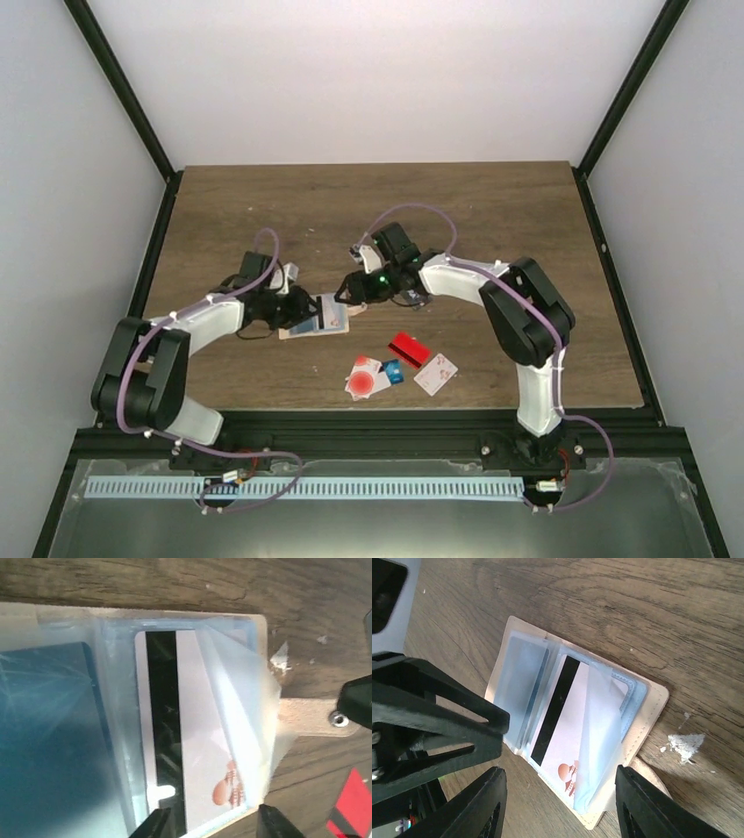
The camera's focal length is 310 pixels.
For the log: distance between point (130, 672) and point (129, 738) in mm?
The distance is about 23 mm.
What's the camera's distance to the blue card located at (31, 751) in mm?
Looks like 94 mm.
how far between the blue card located at (31, 751) and point (348, 653)
I need it in mm.
I'd say 202 mm.
Which is closer: point (348, 653), point (129, 738)?
Point (129, 738) is in front.
Let me know the depth of point (62, 772). I need it in mm.
About 100 mm.
I want to know how far point (162, 762) is from the camera. I need it in mm.
Somewhere near 120 mm.
